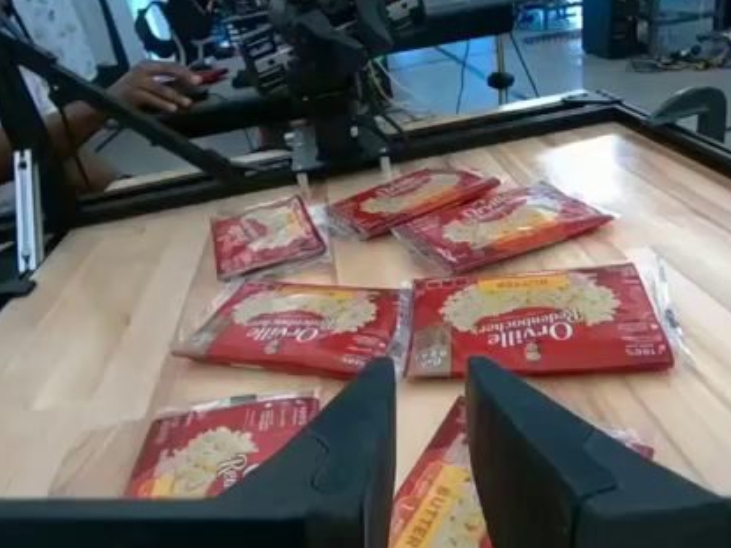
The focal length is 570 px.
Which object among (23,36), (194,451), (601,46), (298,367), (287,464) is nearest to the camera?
(287,464)

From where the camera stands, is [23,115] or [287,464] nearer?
[287,464]

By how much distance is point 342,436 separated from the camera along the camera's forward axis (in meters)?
0.072

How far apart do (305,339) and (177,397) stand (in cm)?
9.6

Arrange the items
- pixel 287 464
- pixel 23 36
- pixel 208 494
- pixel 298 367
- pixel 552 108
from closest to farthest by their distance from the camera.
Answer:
pixel 287 464 → pixel 208 494 → pixel 298 367 → pixel 23 36 → pixel 552 108

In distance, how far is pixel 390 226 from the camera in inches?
21.56

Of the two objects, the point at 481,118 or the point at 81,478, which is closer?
the point at 81,478

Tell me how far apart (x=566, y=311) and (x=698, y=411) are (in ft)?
0.321

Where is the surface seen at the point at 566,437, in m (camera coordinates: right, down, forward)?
(0.026, 0.021, 0.072)

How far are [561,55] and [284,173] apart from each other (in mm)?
5115

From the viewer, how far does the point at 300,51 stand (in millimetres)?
526

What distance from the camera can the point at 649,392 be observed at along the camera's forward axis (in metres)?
0.317

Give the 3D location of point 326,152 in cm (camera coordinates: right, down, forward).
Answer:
(-4.8, -15.4, 73.0)

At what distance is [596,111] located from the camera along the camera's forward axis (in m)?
0.739

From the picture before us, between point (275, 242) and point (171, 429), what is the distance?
9.64 inches

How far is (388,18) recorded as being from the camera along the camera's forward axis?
539mm

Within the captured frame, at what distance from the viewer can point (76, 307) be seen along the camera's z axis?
1.770ft

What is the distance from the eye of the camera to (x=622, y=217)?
0.504 metres

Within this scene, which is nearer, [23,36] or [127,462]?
[127,462]

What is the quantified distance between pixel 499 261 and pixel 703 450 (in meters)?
0.222

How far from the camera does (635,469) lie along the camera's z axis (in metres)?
0.063

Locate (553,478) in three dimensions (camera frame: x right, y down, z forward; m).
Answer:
(0.023, 0.025, 0.067)

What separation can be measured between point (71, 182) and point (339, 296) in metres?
0.478
